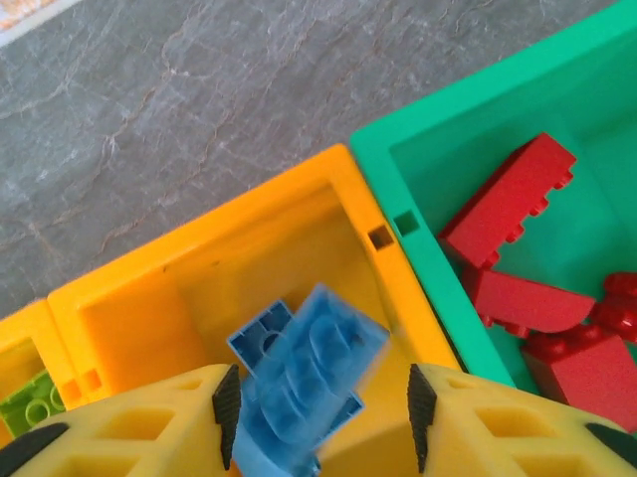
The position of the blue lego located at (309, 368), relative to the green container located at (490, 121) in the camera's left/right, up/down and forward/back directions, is 73 mm to the left, 97 mm down and 8 mm back.
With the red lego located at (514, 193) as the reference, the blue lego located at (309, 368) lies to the left in the picture.
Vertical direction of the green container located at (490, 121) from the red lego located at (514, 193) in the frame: up
